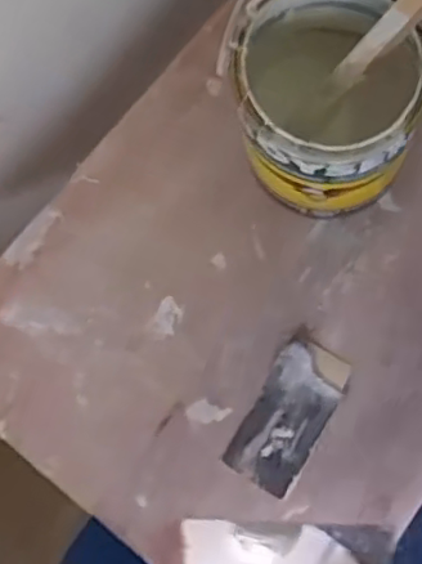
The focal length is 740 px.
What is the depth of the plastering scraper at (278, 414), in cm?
69.3
